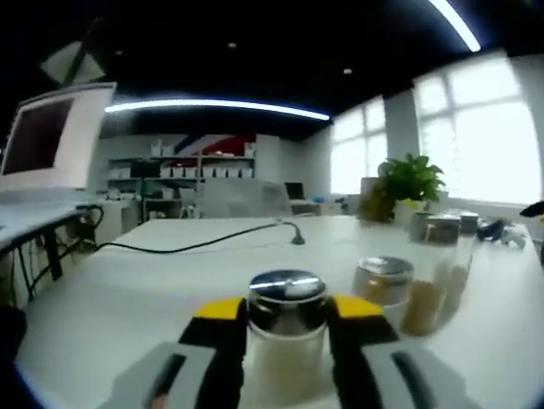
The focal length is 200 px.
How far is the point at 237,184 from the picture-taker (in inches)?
57.97

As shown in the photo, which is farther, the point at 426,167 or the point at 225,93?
the point at 225,93

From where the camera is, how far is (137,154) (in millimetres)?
4297

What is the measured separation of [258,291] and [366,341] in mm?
53

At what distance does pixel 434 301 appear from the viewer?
127 millimetres

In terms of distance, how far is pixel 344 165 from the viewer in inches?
154.01

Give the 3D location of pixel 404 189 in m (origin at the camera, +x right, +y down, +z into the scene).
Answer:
(0.635, -0.076, 0.813)

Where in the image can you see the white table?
(110, 289)

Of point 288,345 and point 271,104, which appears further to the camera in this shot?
point 271,104

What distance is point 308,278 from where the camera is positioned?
0.10 meters

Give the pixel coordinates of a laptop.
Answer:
(42,140)

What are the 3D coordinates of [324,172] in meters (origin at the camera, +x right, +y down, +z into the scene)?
(1.240, -0.767, 4.589)

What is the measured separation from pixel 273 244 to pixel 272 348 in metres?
0.46

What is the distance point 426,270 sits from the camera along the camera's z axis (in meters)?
0.13

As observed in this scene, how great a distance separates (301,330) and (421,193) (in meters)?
1.00

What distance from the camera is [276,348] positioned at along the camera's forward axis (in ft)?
0.27

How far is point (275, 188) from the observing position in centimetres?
210.1

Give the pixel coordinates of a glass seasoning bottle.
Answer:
(285, 347)

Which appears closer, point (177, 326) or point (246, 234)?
point (177, 326)

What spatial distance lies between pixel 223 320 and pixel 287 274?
43mm
